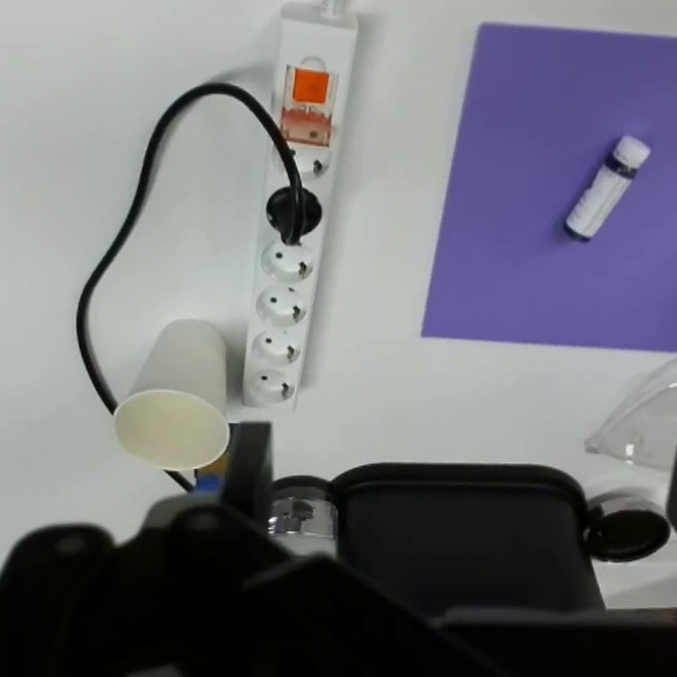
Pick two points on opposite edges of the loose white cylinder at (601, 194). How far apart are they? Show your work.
Real size ≈ 7.8 cm
Endpoints: (574, 236), (638, 139)
Size in the image = √((638 − 574)² + (236 − 139)²) = 116 px
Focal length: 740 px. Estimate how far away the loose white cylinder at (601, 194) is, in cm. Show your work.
Distance from the camera = focal length × real size ÷ size in the image = 740 × 7.8 ÷ 116 = 49.8 cm
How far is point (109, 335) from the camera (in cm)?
65.0
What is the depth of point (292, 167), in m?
0.51
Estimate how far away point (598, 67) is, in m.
0.50
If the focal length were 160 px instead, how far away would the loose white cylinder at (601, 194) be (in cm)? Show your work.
Distance from the camera = focal length × real size ÷ size in the image = 160 × 7.8 ÷ 116 = 10.8 cm
